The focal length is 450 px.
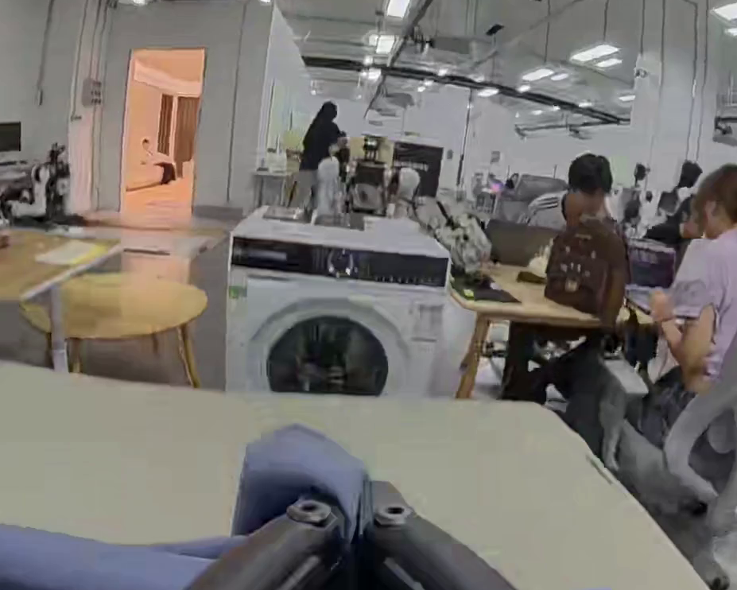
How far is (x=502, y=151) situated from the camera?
7.081 meters

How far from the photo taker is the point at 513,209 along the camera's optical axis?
2269 mm

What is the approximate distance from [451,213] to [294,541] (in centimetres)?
142.2

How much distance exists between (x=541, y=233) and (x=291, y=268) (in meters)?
0.832

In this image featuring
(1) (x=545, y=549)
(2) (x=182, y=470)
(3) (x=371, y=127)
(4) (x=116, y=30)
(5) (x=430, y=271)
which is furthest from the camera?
(3) (x=371, y=127)

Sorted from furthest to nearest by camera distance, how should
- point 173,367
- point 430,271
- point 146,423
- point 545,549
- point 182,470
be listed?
point 173,367
point 430,271
point 146,423
point 182,470
point 545,549

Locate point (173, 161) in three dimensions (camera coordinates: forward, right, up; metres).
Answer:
(5.866, -2.764, 1.900)

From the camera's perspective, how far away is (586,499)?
27.11 inches

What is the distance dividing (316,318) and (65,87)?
5524mm

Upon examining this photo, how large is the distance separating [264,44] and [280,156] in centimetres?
162.7

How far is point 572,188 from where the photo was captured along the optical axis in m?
1.885

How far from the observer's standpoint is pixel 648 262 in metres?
1.508

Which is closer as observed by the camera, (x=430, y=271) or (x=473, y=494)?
(x=473, y=494)

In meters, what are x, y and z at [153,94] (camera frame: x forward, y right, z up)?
(5.536, -3.029, 2.858)

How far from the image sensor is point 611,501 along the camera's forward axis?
686 millimetres

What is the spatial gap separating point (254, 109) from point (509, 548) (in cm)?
593.0

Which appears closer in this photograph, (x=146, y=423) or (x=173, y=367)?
(x=146, y=423)

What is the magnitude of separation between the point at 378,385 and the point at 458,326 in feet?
0.943

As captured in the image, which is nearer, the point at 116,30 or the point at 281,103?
the point at 116,30

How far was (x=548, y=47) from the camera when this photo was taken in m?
7.048

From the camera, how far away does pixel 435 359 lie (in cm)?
127.2

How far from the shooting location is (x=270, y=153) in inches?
243.38

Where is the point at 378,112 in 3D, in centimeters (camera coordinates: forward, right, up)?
(713.2, 18.9, 303.4)
